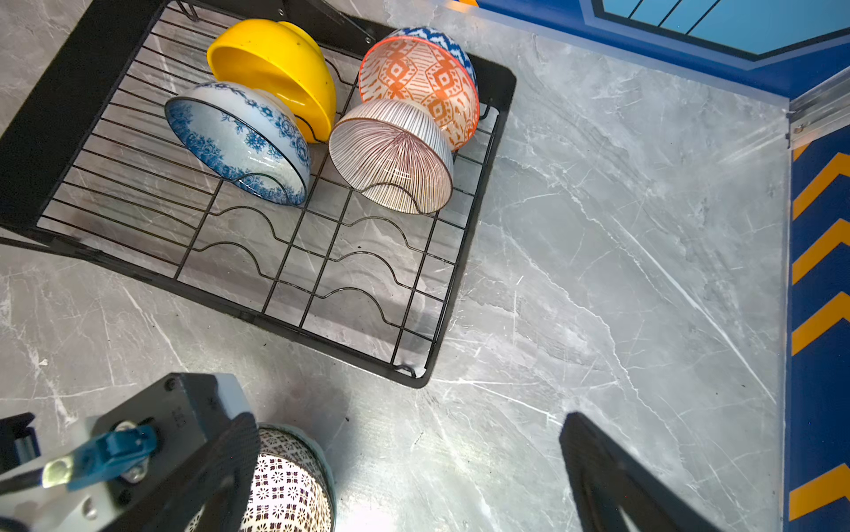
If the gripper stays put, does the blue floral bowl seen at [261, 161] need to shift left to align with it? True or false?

False

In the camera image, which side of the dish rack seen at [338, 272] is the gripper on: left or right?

right

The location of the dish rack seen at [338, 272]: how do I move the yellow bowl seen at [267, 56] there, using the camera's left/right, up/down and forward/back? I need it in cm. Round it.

right: 3, down: 16 and forward: 8

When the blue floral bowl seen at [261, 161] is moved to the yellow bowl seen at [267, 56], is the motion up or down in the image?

up

